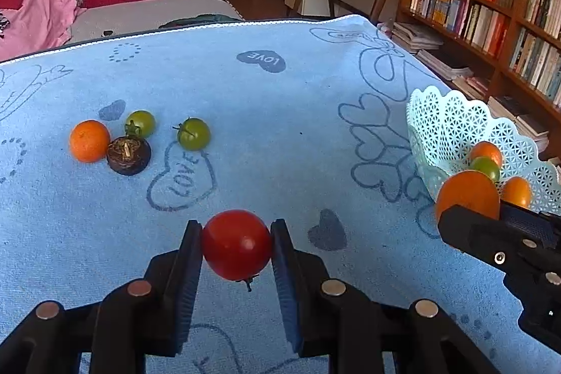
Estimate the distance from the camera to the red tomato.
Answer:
~11.2 cm
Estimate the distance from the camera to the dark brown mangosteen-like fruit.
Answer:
~25.0 cm
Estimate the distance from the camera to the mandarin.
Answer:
~25.1 cm
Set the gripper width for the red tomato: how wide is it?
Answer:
~3.0 cm
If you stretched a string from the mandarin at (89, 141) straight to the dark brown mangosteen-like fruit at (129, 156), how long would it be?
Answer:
~4.1 cm
